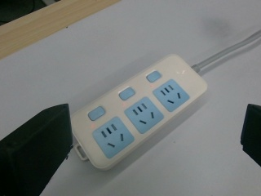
Is point (x=32, y=46) more in the foreground than the white power strip at (x=140, y=110)? (Y/N)
N
Is point (x=200, y=169) more in the foreground than point (x=120, y=68)? (Y/N)
Y
Is point (x=228, y=102) more in the foreground than point (x=197, y=172)? (Y/N)
N
Is point (x=42, y=134) more in the foreground than point (x=183, y=115)? (Y/N)
Y
Roughly how far is point (x=197, y=172) from the white power strip at (x=140, y=110) in the actual scene?
Approx. 4.0 in
